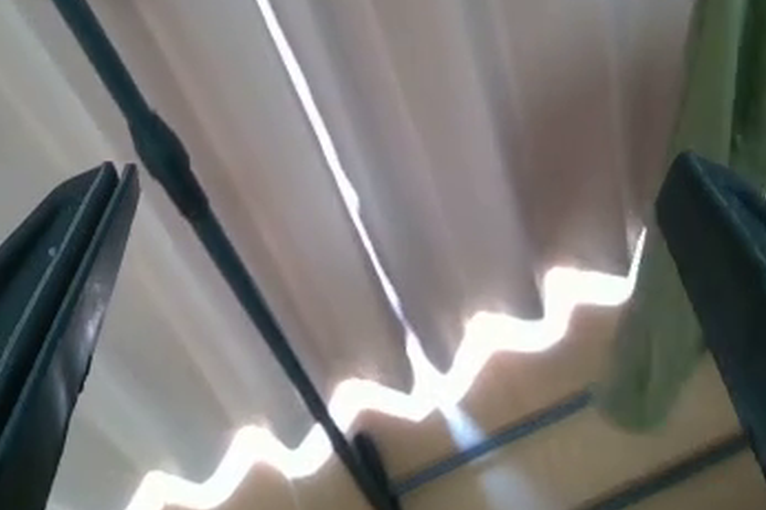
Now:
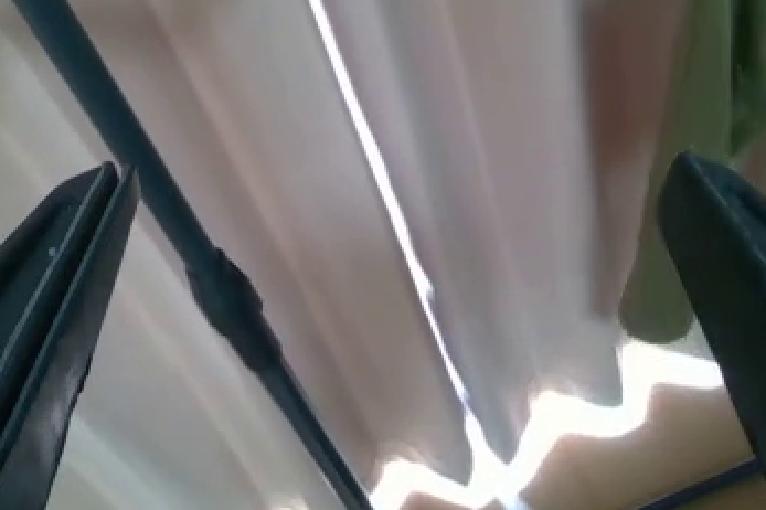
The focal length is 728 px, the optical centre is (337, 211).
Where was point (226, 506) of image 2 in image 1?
[194, 424]
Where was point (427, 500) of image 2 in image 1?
[376, 415]
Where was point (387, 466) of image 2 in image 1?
[340, 384]
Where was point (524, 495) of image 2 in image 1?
[461, 405]
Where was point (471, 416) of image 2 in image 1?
[411, 335]
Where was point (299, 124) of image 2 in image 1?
[234, 52]
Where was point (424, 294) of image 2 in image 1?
[355, 210]
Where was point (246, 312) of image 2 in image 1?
[176, 163]
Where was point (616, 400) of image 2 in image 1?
[538, 315]
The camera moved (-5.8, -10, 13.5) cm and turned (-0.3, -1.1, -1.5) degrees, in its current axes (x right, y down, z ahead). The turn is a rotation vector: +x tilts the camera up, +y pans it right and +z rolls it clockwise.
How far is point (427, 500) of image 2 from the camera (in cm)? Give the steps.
Same point in image 1: (376, 415)
Lens distortion: small
Corrected for the turn = (376, 415) rotated by (0.3, 1.1, 1.5) degrees = (385, 412)
Disparity in y = 412 - 500 = -88 px
Pixels from centre = 412 - 211 = 201 px
Depth = (focal length * move down - pixels from centre * move ahead) / disparity = (728 * (-10) - 201 * 13.5) / (-88) = (-7280 - 2713.5) / (-88) = -9993.5 / (-88) = 113.6 cm
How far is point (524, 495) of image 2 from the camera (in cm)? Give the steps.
Same point in image 1: (461, 405)
Lens distortion: small
Corrected for the turn = (461, 405) rotated by (0.3, 1.1, 1.5) degrees = (470, 405)
Disparity in y = 405 - 495 = -90 px
Pixels from centre = 405 - 211 = 194 px
Depth = (focal length * move down - pixels from centre * move ahead) / disparity = (728 * (-10) - 194 * 13.5) / (-90) = (-7280 - 2619) / (-90) = -9899 / (-90) = 110.0 cm
